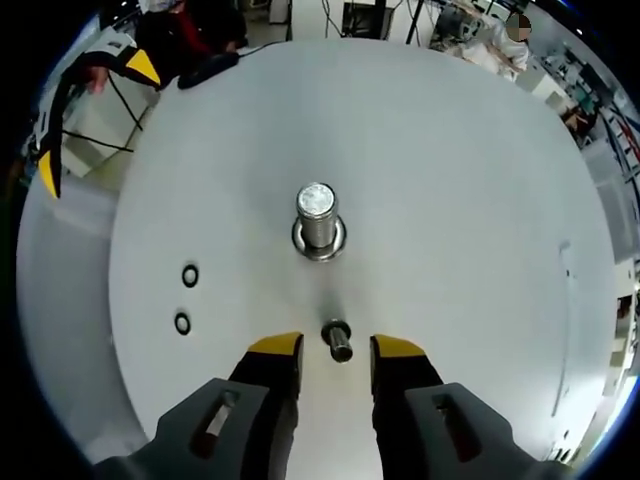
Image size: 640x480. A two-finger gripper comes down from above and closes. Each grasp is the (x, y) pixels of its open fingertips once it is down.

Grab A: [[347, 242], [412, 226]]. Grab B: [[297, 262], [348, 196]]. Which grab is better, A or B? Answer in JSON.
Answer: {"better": "B", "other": "finger_hits_object"}

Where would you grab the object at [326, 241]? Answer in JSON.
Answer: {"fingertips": [[283, 225], [354, 226]]}

